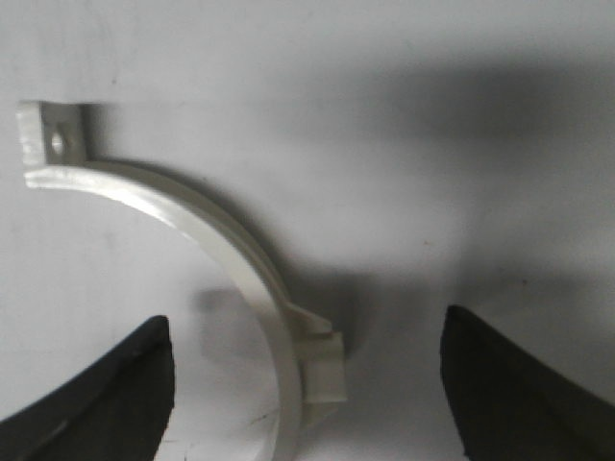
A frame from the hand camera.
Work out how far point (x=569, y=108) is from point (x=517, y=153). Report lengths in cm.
1.8 centimeters.
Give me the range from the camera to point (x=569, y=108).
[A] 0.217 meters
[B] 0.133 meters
B
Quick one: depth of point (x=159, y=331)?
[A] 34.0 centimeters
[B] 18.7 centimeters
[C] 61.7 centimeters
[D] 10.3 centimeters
D
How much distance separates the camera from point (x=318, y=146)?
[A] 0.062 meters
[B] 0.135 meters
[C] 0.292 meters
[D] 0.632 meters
B
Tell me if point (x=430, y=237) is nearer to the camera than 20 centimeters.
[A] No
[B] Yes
B
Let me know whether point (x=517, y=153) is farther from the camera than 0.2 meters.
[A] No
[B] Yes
A
